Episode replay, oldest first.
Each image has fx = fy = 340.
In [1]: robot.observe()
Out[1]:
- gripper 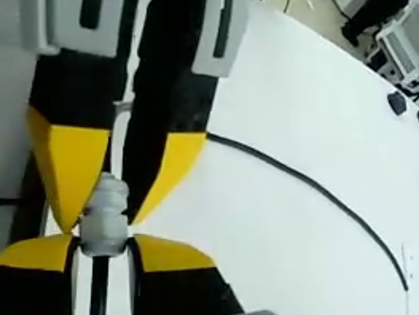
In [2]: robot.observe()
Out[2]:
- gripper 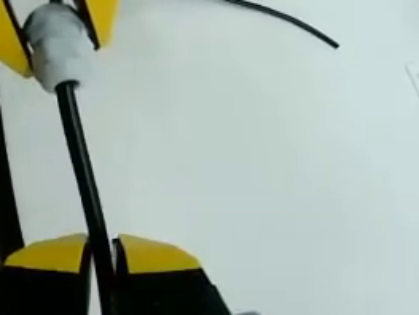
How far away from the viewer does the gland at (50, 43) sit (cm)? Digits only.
9.4
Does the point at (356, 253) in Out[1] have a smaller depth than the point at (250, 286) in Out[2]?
Nope
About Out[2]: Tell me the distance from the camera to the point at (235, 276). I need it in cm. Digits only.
23.1
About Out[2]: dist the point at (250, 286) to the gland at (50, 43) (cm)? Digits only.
21.0
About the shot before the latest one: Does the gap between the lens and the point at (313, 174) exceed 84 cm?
Nope
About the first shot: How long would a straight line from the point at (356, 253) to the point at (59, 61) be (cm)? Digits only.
44.6
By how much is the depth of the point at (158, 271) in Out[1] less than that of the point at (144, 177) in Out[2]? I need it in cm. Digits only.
13.0
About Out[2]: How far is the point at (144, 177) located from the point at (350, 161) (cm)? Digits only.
21.7
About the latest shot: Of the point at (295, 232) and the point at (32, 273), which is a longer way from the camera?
point at (295, 232)
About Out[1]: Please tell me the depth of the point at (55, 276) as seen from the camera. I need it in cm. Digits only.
7.6
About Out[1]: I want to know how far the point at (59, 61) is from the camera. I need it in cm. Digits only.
8.0
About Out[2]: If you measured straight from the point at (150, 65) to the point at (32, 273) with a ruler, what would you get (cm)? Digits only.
20.1
